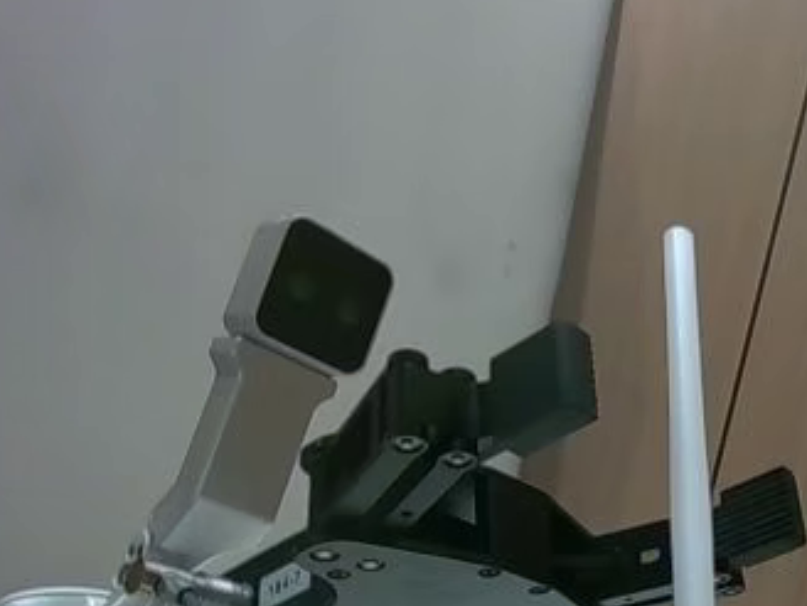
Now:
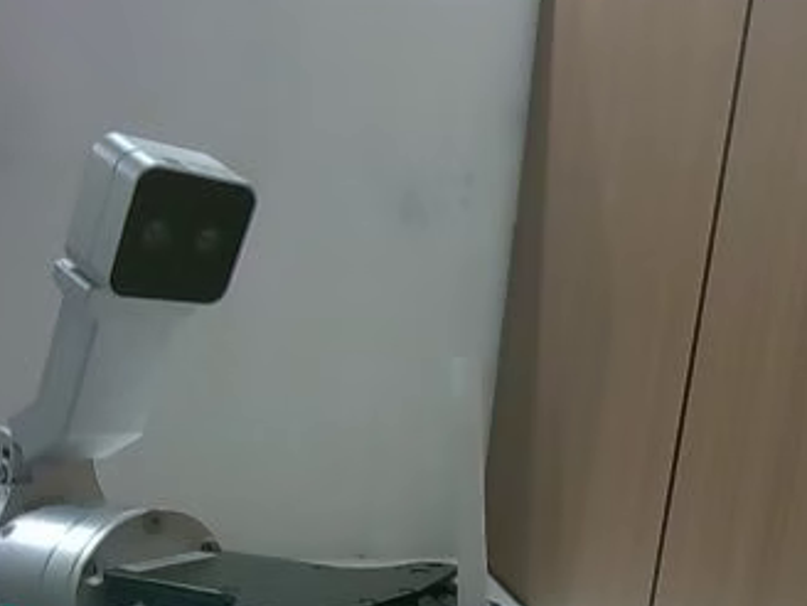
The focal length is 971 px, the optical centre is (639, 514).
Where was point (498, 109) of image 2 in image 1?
[547, 174]
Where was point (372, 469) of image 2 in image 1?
hidden
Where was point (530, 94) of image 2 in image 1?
[581, 161]
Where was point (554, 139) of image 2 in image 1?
[601, 209]
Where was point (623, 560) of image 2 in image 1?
out of view
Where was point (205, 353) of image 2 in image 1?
hidden
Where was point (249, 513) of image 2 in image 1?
hidden
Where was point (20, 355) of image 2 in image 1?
[45, 388]
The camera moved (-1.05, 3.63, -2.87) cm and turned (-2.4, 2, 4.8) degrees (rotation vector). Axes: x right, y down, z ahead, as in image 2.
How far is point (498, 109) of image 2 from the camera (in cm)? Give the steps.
Same point in image 1: (547, 174)
Lens distortion: small
Without the rotation = (547, 174) rotated by (2.4, -2, -4.8) degrees = (481, 137)
Shift in y = 137 - 109 = 28 px
Pixels from centre = 137 - 514 = -377 px
Depth = (focal length * move down - pixels from centre * move ahead) / shift = (971 * 3.63 - (-377) * (-2.87)) / 28 = (3524.73 - 1081.99) / 28 = 2442.74 / 28 = 87.2 cm
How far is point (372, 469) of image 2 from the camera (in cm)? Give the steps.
Same point in image 1: hidden, so can't triangulate
Depth ~ 94.6 cm
